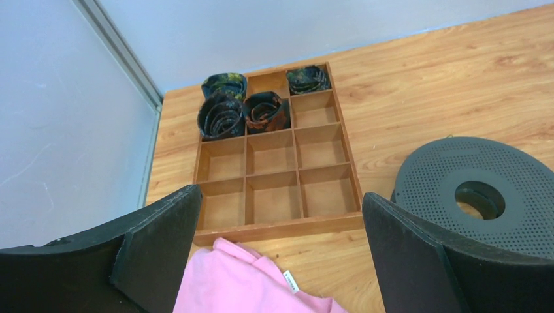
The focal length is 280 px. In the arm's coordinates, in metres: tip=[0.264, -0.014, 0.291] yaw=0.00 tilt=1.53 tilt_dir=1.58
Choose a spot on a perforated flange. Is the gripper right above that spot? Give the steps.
Perforated flange: pixel (455, 161)
Going straight down, the gripper lands at: (322, 300)
Gap right in the picture ≈ 0.196 m
Gap up in the picture ≈ 0.156 m
Picture right, in the arm's axes = (cos(yaw), sin(yaw)) = (cos(0.00), sin(0.00)) = (1.000, 0.000)
Picture up, in the arm's axes = (-sin(yaw), cos(yaw)) = (0.000, 1.000)
Move = gap right * picture right + gap up * picture up = 0.196 * (1.000, 0.000) + 0.156 * (0.000, 1.000) = (0.196, 0.156) m
Goal = tip + move = (0.264, -0.014) + (0.196, 0.156) = (0.460, 0.142) m
Length of the move = sqrt(0.196^2 + 0.156^2) = 0.251 m
Lined up (within 0.02 m)? 0.251 >= 0.02, so no
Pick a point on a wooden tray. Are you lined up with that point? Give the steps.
Wooden tray: pixel (276, 177)
Going straight down, the gripper lands at: (322, 300)
Gap right in the picture ≈ -0.059 m
Gap up in the picture ≈ 0.177 m
Picture right, in the arm's axes = (cos(yaw), sin(yaw)) = (cos(0.00), sin(0.00)) = (1.000, 0.000)
Picture up, in the arm's axes = (-sin(yaw), cos(yaw)) = (0.000, 1.000)
Move = gap right * picture right + gap up * picture up = -0.059 * (1.000, 0.000) + 0.177 * (0.000, 1.000) = (-0.059, 0.177) m
Goal = tip + move = (0.264, -0.014) + (-0.059, 0.177) = (0.205, 0.163) m
Length of the move = sqrt((-0.059)^2 + 0.177^2) = 0.187 m
Lined up (within 0.02 m)? 0.187 >= 0.02, so no
